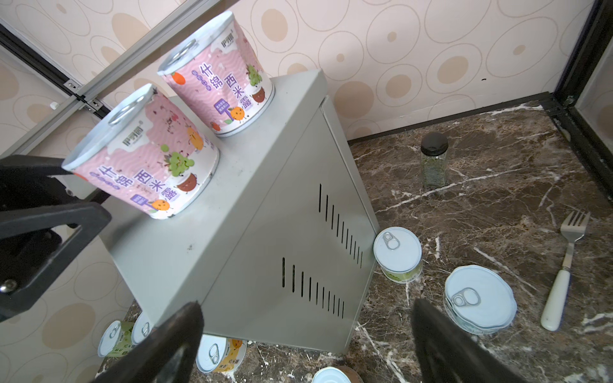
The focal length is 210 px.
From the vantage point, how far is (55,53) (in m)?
0.586

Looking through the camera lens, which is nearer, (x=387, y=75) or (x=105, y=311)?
(x=387, y=75)

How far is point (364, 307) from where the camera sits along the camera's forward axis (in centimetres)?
39.0

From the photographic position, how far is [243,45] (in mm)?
166

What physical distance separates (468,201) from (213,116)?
0.454 metres

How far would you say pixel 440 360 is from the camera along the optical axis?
75mm

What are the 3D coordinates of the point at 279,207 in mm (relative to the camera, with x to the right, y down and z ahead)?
(-22, 14, 176)

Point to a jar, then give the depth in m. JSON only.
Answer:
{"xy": [433, 159], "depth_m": 0.390}

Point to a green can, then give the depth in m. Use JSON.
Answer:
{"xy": [397, 254], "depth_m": 0.356}

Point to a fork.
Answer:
(563, 275)

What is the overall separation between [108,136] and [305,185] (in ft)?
0.453

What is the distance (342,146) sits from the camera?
9.42 inches

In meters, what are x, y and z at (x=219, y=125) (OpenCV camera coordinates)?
(-0.076, -0.052, 0.187)

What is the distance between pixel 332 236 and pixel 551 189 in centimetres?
39.8

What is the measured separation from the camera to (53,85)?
2.035ft

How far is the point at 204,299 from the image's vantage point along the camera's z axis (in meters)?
0.135

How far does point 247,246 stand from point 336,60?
1.592ft

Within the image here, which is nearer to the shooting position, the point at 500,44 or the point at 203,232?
the point at 203,232

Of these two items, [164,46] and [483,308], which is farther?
[164,46]

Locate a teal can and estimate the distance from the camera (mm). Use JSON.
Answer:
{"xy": [479, 298], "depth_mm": 282}

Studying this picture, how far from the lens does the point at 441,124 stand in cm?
52.6
